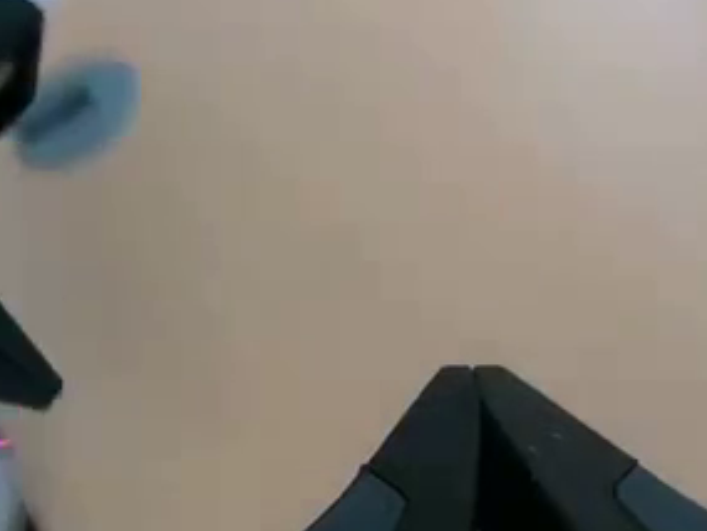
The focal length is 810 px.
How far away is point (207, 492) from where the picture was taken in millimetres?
267

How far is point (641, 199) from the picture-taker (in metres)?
0.269

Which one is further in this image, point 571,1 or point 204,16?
point 204,16

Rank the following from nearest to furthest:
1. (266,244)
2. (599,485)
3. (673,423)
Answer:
(599,485)
(673,423)
(266,244)

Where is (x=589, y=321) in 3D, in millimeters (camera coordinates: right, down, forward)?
(75, 18, 253)

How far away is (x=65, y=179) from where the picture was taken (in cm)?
37.2

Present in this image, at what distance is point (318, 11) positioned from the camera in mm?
379

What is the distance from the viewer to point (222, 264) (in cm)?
31.6

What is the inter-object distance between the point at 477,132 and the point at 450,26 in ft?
0.208

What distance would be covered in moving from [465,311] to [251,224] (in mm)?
98

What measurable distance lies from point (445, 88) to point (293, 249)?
9.1cm

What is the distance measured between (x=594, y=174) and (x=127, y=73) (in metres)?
0.235

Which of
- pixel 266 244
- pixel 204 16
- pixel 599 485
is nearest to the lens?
pixel 599 485

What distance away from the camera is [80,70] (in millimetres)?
411

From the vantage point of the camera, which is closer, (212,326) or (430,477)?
(430,477)

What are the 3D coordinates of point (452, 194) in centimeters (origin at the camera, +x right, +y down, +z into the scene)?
(3.7, -2.6, 29.7)

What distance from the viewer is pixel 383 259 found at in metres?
0.293

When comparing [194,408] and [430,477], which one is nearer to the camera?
[430,477]

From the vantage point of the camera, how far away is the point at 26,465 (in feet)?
0.975

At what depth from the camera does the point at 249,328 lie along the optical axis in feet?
0.971

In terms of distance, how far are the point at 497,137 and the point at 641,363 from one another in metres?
0.106

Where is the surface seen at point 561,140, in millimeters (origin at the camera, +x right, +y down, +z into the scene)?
(77, -46, 294)

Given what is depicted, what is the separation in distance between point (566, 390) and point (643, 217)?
67 millimetres
